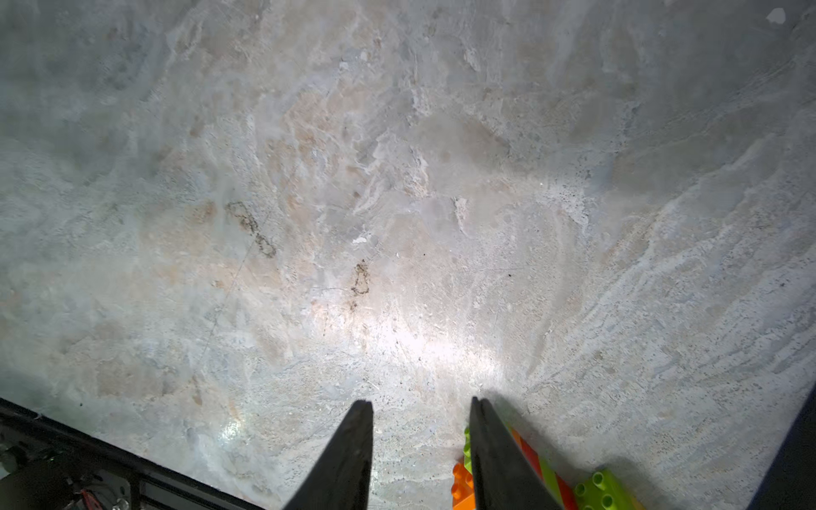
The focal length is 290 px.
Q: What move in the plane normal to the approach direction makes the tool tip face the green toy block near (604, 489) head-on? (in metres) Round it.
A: 0.14 right; 0.15 down
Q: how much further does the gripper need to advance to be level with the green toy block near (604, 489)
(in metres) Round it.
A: 0.05
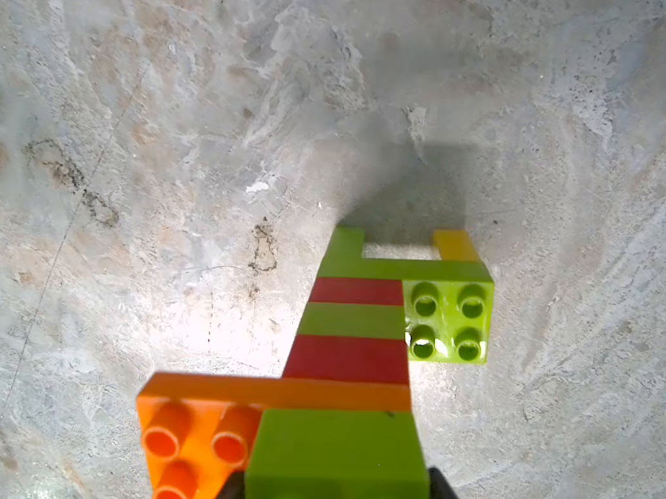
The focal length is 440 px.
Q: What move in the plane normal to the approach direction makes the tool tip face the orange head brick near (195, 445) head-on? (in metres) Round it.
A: 0.03 left; 0.01 up
